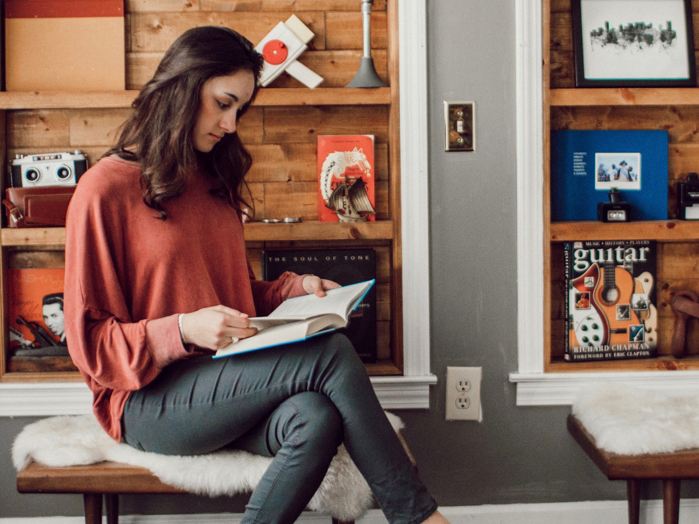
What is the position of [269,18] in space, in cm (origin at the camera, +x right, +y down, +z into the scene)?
(-21, -64, 266)

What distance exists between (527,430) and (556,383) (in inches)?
5.9

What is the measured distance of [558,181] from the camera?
2703 millimetres

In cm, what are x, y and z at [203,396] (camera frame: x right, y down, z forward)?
(-29, 27, 200)

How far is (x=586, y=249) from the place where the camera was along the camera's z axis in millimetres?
2719

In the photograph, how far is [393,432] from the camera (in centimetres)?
199

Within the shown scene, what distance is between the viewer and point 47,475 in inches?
84.2

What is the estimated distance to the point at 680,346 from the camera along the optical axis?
8.89ft

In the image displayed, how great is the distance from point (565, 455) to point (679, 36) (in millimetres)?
1158

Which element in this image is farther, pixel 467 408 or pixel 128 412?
pixel 467 408

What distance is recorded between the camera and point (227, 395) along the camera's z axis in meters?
1.98

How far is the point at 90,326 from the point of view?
2008 mm

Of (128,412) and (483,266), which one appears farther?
(483,266)

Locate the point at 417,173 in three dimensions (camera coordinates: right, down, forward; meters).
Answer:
(0.17, -0.22, 2.57)

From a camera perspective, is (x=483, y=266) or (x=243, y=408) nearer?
(x=243, y=408)

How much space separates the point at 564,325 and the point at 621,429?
0.50 m

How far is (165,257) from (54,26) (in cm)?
88

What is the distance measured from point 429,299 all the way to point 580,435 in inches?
20.2

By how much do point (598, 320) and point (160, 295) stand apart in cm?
125

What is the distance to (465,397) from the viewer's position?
8.63 ft

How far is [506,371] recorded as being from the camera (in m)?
2.65
